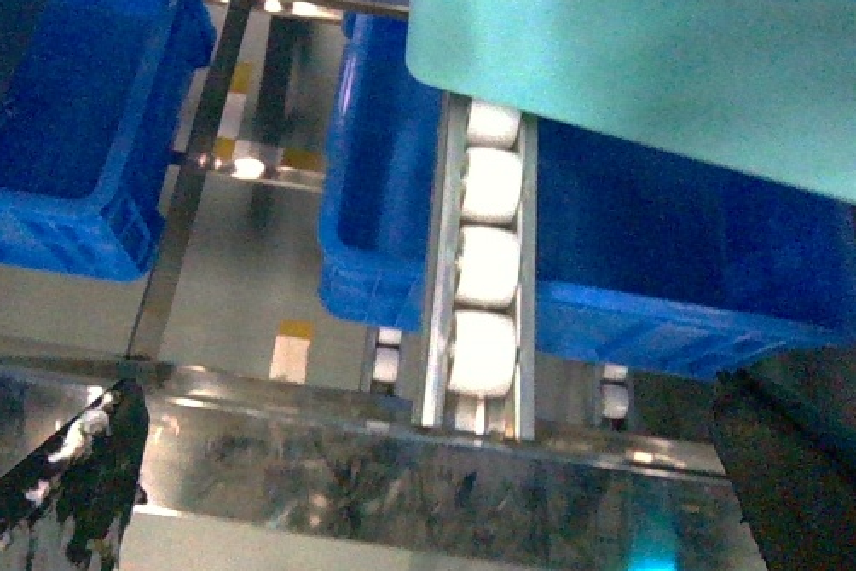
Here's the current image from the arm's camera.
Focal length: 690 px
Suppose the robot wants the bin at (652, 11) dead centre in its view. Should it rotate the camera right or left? Right.
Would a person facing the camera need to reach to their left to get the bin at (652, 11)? Yes.
